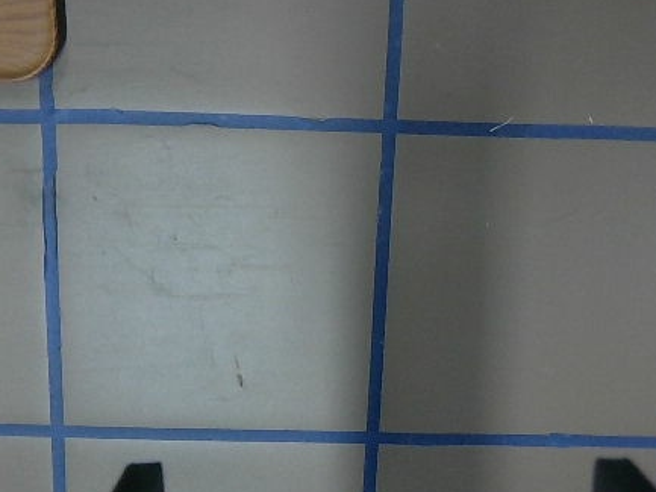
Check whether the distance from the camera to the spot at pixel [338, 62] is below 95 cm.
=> Yes
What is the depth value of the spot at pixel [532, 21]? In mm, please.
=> 485
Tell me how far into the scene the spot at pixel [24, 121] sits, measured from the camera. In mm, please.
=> 488
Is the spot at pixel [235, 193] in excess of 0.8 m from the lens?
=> No
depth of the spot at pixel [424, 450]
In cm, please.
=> 55.1
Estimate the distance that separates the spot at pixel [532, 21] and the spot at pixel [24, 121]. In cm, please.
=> 36.2
